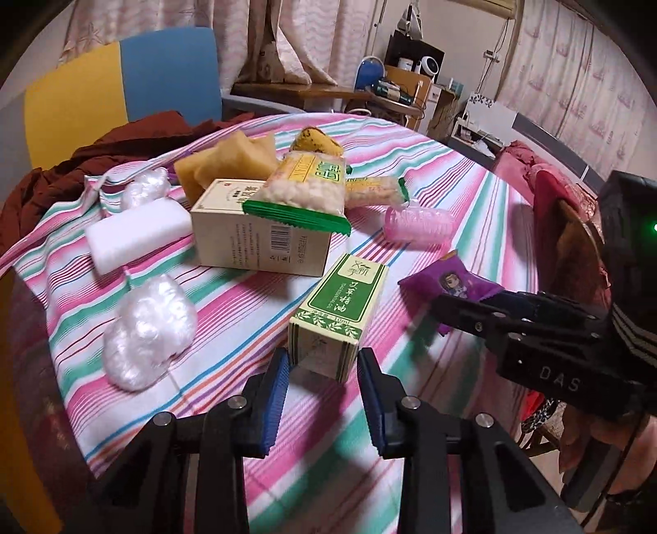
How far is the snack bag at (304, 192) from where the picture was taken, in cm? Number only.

13.5

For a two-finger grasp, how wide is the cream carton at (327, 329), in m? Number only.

0.031

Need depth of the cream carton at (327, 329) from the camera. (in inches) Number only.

4.2

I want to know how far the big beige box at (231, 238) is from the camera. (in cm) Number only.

16.1

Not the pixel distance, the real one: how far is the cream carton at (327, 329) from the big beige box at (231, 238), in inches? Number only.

3.9

